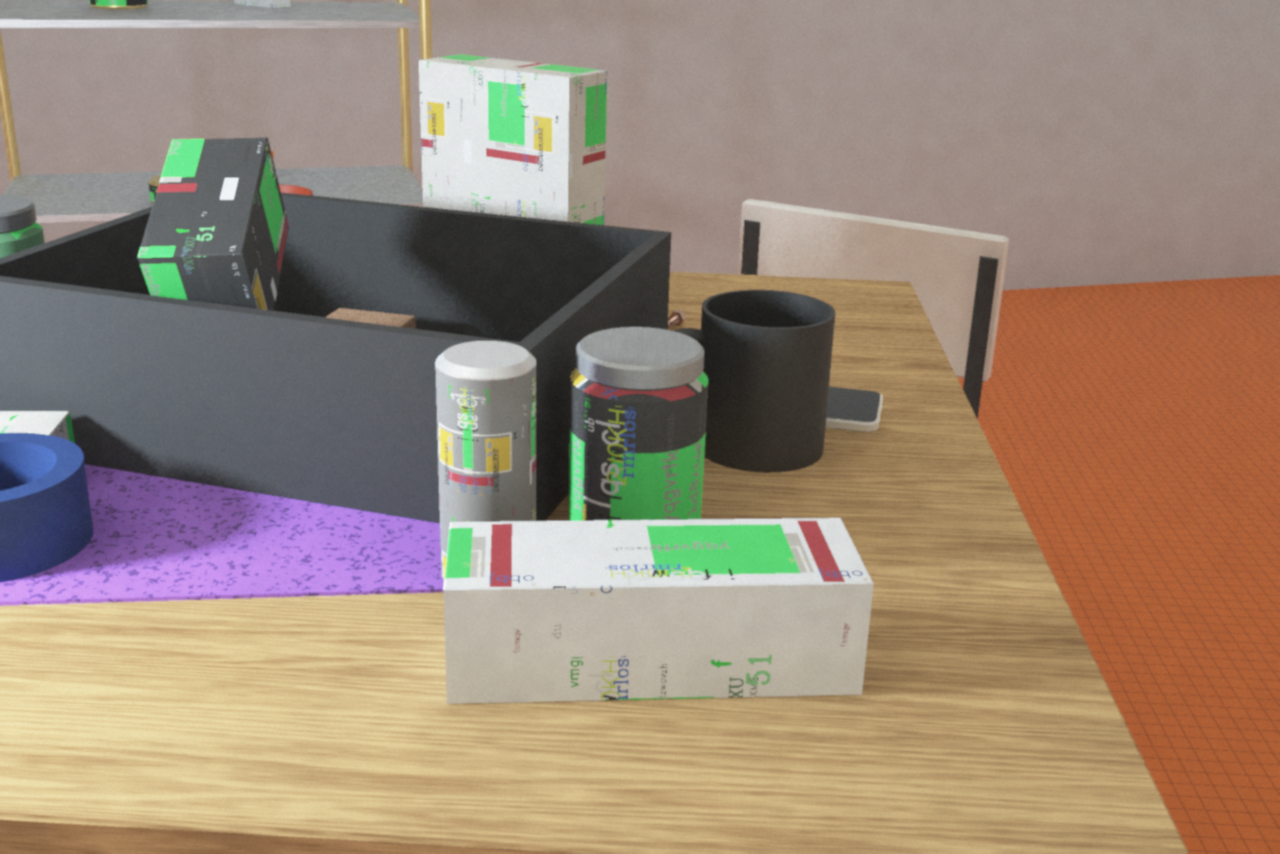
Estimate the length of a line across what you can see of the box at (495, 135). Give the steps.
Real span ≈ 17.9 cm
Edge pixels: (421, 128), (605, 147)
Apparent span = √((605 − 421)² + (147 − 128)²) = 185 px
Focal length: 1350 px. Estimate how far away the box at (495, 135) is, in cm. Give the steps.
Distance = focal length × real span / apparent span = 1350 × 17.9 / 185 = 130.6 cm
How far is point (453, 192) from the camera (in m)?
1.288
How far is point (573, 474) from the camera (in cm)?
80.6
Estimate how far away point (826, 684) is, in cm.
66.9
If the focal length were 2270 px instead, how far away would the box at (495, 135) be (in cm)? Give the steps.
Distance = focal length × real span / apparent span = 2270 × 17.9 / 185 = 219.6 cm
